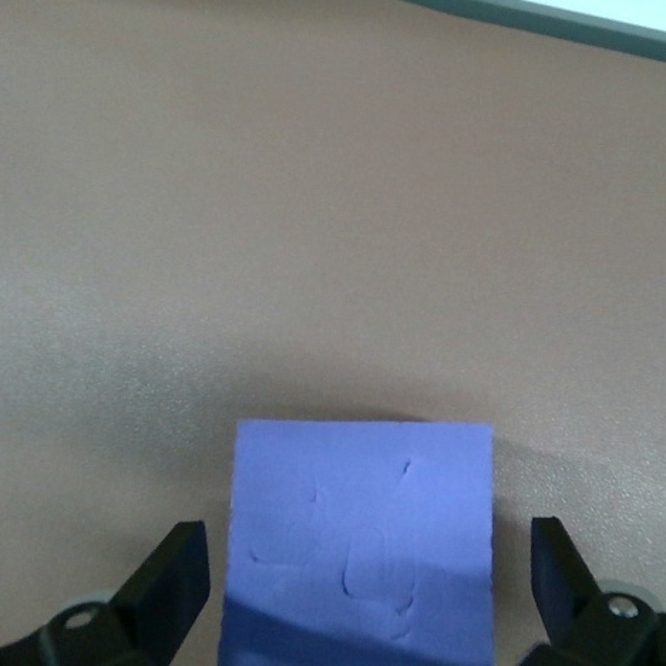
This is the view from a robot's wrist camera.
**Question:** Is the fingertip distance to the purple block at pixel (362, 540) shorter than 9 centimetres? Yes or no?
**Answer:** yes

